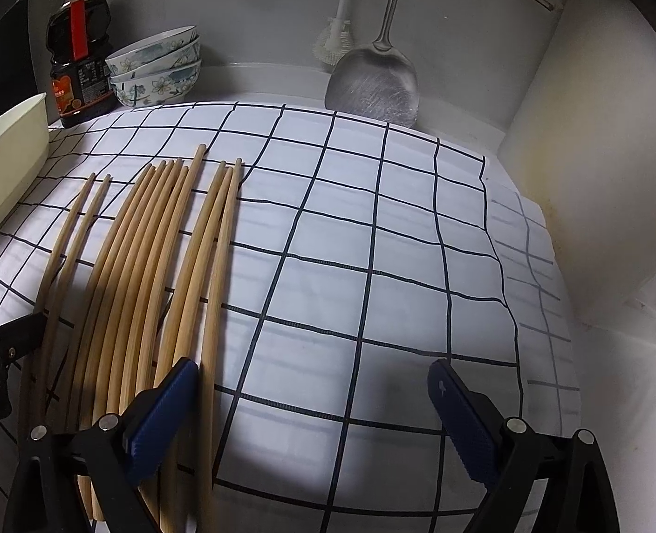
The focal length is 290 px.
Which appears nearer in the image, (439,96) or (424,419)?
(424,419)

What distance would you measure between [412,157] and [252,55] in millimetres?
259

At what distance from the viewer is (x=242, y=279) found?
142 mm

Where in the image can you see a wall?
[591,159]

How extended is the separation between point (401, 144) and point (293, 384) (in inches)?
8.20

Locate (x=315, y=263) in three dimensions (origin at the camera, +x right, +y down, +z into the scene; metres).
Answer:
(-0.007, -0.002, 0.154)

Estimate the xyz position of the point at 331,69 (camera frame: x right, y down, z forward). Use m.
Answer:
(0.008, -0.245, 0.296)

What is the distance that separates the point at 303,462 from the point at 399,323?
8.0cm

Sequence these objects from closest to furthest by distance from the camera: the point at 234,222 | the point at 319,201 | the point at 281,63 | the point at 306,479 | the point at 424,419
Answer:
the point at 306,479 < the point at 424,419 < the point at 234,222 < the point at 319,201 < the point at 281,63

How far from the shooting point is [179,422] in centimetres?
8.2

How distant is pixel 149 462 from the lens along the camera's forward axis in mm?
56

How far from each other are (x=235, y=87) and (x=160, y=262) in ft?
1.00

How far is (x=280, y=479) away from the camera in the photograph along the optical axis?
88mm

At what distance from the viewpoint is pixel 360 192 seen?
0.20m

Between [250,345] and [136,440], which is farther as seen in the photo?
[250,345]

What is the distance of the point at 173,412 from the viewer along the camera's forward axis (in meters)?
0.08

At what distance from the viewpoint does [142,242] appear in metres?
0.14

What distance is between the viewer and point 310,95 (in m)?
0.33
